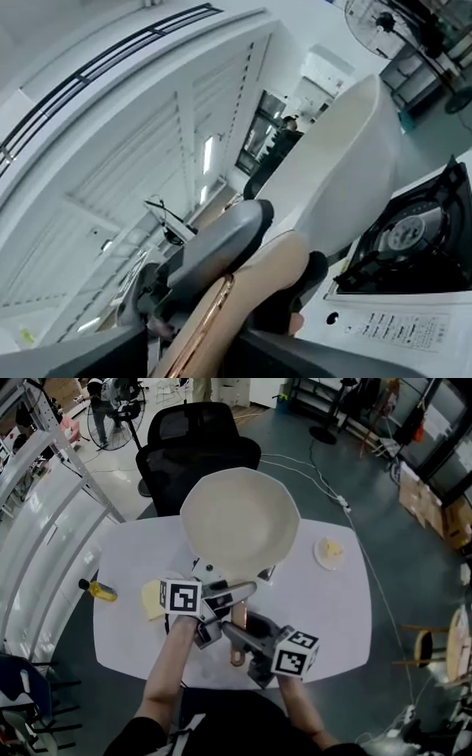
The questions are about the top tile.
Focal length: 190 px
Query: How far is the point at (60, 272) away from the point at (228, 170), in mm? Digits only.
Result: 3952
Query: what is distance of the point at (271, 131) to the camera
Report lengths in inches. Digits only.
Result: 175.3
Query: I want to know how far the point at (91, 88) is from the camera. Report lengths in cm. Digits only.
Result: 141.8
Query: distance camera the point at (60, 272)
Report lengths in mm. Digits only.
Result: 1923
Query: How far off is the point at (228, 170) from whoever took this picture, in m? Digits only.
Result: 4.527
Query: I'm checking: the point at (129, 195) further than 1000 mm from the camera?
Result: Yes
